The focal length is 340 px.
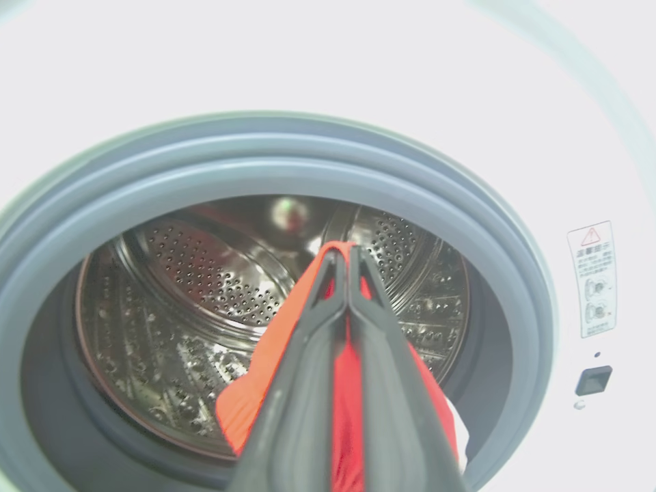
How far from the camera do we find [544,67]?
5.13 inches

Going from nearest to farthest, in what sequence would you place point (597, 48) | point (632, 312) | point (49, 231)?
point (597, 48) → point (49, 231) → point (632, 312)

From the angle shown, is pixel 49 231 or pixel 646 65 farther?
pixel 49 231

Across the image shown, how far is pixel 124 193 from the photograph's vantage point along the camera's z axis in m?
0.147

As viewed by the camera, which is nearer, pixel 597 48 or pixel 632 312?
pixel 597 48

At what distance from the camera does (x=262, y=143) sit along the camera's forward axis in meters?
0.141

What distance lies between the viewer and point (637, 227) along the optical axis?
166 mm

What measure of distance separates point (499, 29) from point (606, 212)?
0.364ft

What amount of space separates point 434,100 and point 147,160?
0.122m

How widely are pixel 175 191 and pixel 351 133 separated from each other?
79mm

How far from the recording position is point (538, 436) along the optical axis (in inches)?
9.34

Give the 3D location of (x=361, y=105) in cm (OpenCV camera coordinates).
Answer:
(1.4, -5.8, 13.8)

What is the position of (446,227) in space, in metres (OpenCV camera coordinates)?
(0.057, -0.009, 0.160)

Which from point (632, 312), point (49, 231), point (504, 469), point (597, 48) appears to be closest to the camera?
point (597, 48)

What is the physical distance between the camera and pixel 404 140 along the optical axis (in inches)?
5.70

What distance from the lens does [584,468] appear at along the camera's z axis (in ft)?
0.819

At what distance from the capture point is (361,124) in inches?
5.56

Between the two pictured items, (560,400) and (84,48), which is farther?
(560,400)

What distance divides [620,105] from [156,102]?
0.192m

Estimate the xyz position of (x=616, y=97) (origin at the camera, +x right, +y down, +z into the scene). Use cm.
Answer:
(12.1, -6.3, 12.8)

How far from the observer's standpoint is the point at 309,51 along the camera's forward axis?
128 mm

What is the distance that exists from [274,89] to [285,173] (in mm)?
34

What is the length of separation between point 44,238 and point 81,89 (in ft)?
0.227
